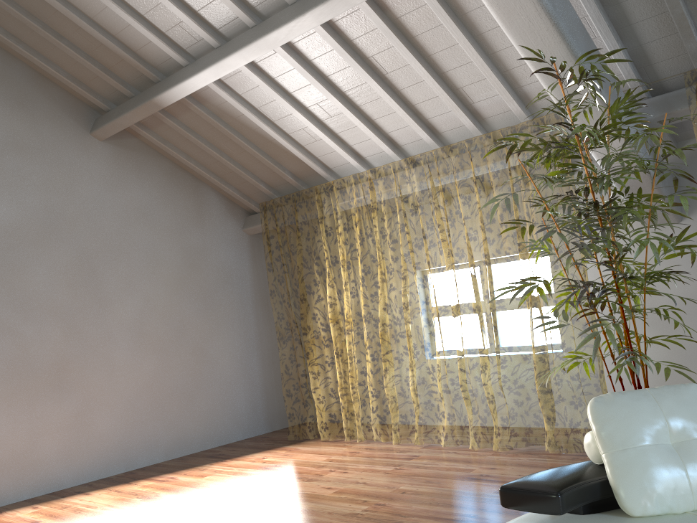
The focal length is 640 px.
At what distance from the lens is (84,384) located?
19.1ft

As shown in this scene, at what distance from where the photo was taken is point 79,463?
5680mm

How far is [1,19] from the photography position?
5.36 m

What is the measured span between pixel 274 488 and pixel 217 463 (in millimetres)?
1366

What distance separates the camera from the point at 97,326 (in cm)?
599

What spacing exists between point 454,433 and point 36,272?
9.72 metres

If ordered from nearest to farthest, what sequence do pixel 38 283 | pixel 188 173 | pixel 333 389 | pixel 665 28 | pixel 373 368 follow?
pixel 665 28
pixel 38 283
pixel 188 173
pixel 373 368
pixel 333 389

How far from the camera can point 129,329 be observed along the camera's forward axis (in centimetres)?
623

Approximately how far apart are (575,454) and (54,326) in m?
4.50

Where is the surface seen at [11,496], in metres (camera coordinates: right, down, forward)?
(-2.76, 1.92, 5.23)

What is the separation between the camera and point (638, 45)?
4.30 m

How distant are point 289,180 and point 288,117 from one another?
98cm

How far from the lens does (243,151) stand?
21.1 feet

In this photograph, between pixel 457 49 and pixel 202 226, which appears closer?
pixel 457 49

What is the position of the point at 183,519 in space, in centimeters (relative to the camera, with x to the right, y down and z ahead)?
(-108, 169, 420)

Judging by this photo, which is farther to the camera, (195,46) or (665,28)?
(195,46)

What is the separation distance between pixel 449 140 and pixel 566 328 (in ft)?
24.5

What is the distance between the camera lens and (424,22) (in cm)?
448

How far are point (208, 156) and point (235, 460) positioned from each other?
3061 mm

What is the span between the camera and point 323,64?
16.6ft

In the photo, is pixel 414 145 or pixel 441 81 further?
pixel 414 145

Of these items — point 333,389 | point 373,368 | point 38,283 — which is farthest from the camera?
point 333,389

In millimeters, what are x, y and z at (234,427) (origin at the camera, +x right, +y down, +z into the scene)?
(-1253, 1823, 6986)
